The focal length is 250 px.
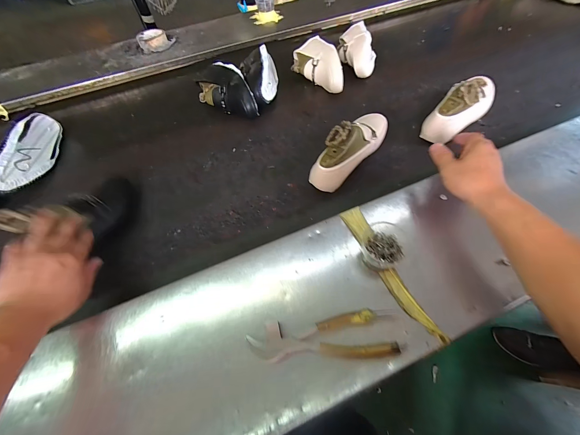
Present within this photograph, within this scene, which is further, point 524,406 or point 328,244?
point 524,406

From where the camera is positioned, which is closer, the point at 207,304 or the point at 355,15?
the point at 207,304

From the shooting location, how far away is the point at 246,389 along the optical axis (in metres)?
0.300

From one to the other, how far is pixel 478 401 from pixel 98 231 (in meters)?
1.187

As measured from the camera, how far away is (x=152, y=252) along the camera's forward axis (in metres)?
0.439

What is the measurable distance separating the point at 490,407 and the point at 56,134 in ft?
4.919

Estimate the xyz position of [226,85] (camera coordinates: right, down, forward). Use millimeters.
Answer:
(-148, -307, 581)

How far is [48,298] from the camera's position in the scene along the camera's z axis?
0.302 metres

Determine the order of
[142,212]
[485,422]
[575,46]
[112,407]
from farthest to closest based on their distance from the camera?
[485,422]
[575,46]
[142,212]
[112,407]

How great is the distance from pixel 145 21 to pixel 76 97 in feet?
1.483

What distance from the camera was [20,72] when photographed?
72.1 cm

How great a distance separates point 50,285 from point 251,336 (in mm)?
254

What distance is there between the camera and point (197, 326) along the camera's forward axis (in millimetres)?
336

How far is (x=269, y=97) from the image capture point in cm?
62.9

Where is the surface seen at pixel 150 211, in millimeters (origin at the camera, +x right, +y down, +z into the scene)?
(-272, -12, 488)

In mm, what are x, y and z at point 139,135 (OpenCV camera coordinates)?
(-370, -201, 614)

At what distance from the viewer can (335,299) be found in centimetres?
34.4

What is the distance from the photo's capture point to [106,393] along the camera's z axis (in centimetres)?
30.2

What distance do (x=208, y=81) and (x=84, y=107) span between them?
0.417 metres

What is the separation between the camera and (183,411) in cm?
29.3

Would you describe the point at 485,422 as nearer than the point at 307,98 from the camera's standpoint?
No

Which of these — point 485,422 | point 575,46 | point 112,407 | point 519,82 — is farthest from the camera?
point 485,422

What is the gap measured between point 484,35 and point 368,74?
47.2 cm
